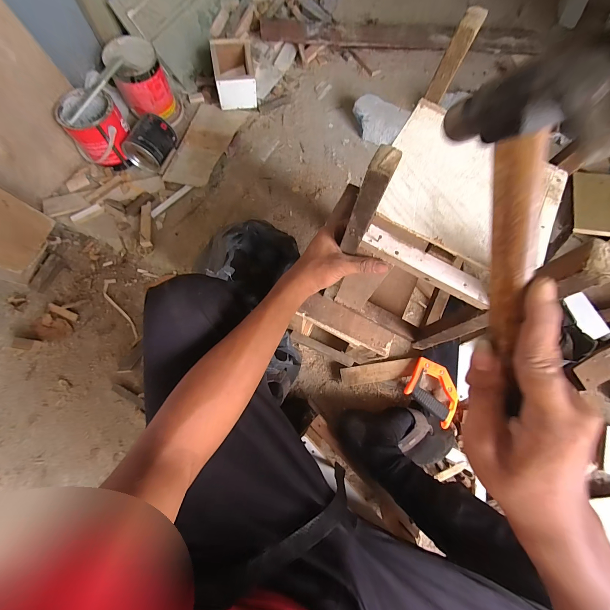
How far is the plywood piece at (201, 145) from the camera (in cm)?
93.6
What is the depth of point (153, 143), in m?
0.825
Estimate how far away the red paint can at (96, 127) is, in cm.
85.4
